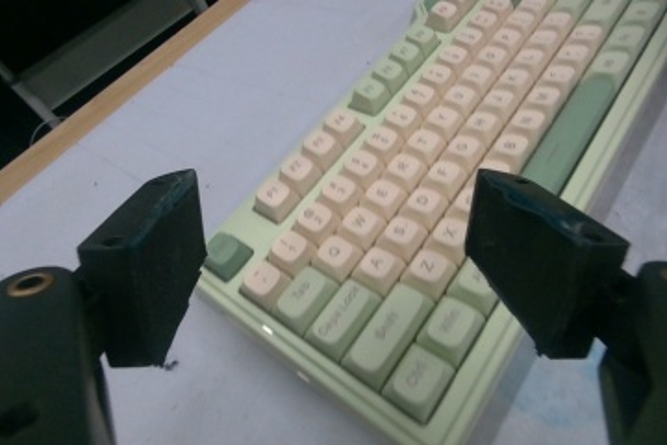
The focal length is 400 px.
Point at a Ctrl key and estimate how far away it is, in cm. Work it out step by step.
Position in the image: (414, 388)
Edges: (402, 408), (436, 357)
Apparent span = √((436 − 402)² + (408 − 357)²) = 61 px
True span ≈ 2.1 cm
Distance = focal length × true span / apparent span = 400 × 2.1 / 61 = 13.8 cm
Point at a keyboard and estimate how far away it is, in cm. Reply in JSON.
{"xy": [506, 88], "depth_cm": 21.4}
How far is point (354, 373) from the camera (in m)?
0.151
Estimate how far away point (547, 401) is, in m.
0.151
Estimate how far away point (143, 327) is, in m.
0.077
